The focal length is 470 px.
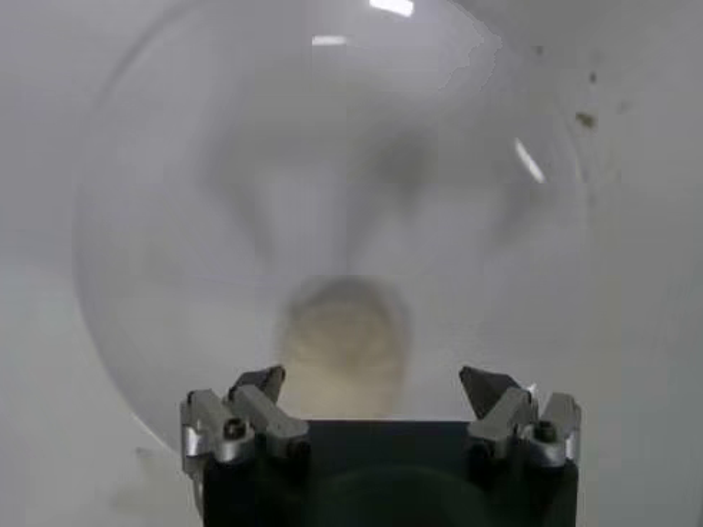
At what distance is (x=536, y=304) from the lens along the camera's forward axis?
0.324 meters

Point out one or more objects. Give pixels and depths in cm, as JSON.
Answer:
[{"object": "plate", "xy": [176, 215], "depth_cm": 28.4}, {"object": "bun", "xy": [345, 344], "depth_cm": 30.7}]

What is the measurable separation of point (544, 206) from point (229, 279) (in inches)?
8.38

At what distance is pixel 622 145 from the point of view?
32.9 centimetres

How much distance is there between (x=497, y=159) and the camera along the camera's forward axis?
31.1cm

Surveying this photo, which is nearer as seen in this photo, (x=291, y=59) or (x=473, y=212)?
(x=291, y=59)

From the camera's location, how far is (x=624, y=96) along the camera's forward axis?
0.327 meters

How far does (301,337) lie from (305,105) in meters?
0.147

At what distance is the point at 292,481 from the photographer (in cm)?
13.5

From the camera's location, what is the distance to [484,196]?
314mm

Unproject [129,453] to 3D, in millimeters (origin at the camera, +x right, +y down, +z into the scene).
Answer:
(-142, 122, 298)

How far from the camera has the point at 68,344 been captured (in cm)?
28.8

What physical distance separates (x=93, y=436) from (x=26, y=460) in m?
0.042

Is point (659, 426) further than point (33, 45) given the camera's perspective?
Yes

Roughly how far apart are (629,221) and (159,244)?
320 mm

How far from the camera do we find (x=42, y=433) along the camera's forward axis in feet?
0.950

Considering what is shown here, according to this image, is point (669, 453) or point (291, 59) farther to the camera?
point (669, 453)

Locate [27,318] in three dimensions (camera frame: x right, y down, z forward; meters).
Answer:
(-0.198, 0.034, 0.284)
